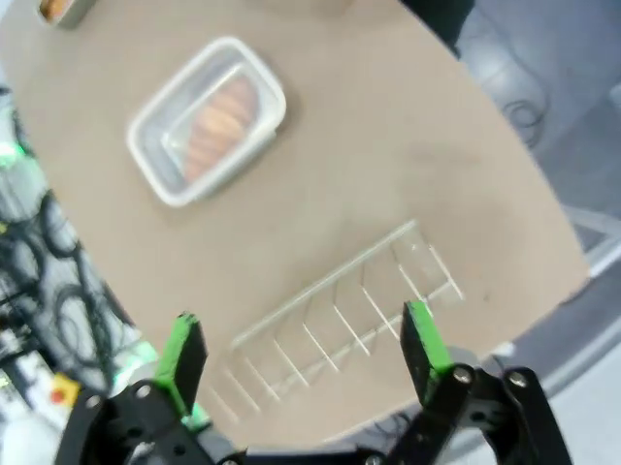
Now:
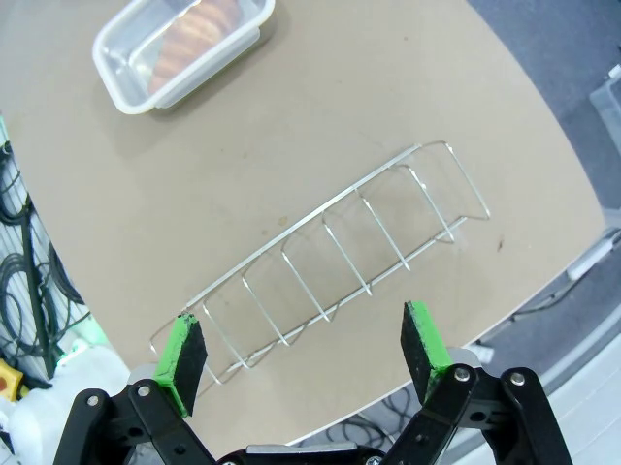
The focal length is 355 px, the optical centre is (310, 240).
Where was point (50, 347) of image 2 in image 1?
[107, 361]
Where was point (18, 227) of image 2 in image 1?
[70, 259]
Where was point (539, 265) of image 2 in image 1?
[519, 315]
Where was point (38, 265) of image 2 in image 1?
[92, 294]
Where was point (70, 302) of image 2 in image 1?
[125, 326]
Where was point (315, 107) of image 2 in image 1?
[329, 189]
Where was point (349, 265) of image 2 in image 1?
[359, 317]
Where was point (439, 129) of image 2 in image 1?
[434, 206]
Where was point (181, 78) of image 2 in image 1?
[213, 174]
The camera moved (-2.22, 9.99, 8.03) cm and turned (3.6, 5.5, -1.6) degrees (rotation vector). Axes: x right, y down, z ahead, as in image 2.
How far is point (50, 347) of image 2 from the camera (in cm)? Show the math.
Match in image 1: (107, 361)
Lens distortion: too large to triangulate
Depth ≈ 55.7 cm
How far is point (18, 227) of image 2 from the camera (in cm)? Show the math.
Match in image 1: (70, 259)
Lens distortion: too large to triangulate
Depth ≈ 56.1 cm
